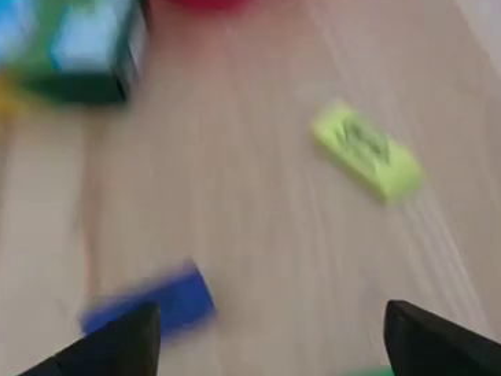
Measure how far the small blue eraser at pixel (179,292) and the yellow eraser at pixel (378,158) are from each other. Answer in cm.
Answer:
9.7
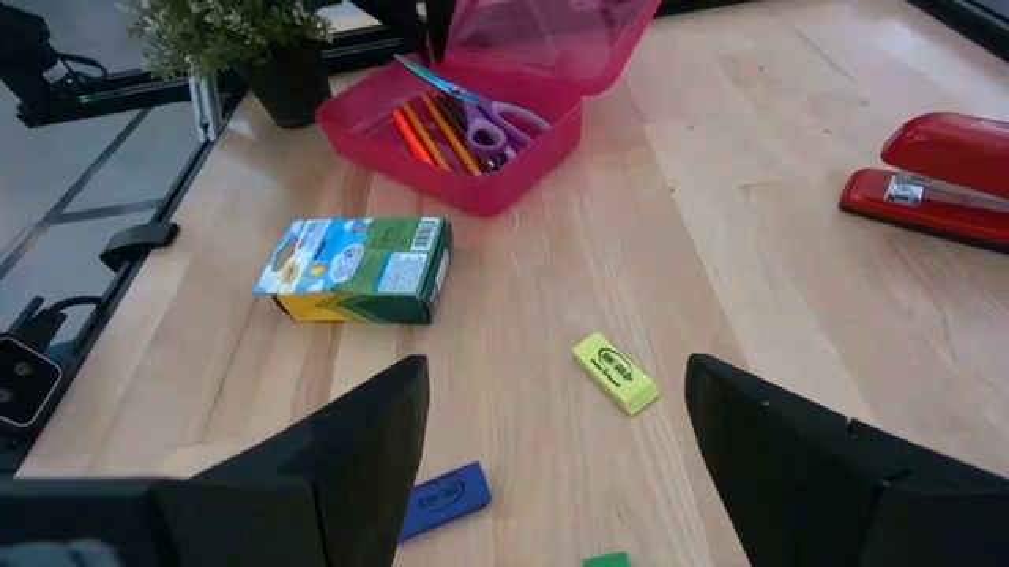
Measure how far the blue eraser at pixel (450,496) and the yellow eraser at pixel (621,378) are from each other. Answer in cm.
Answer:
10.5
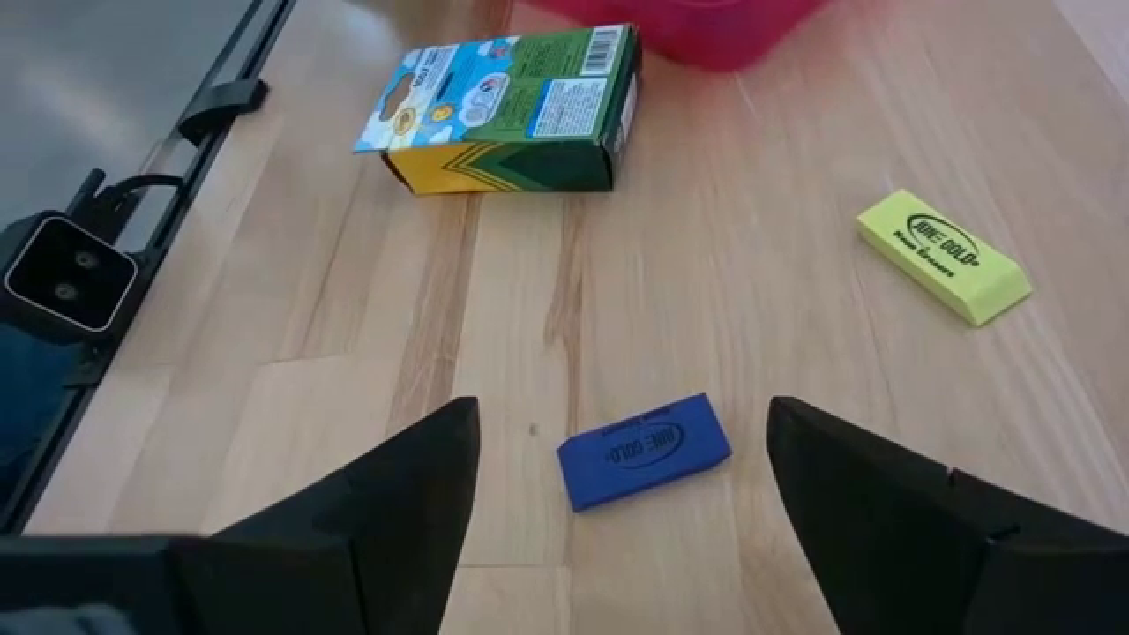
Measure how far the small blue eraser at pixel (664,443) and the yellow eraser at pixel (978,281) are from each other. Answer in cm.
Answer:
10.3
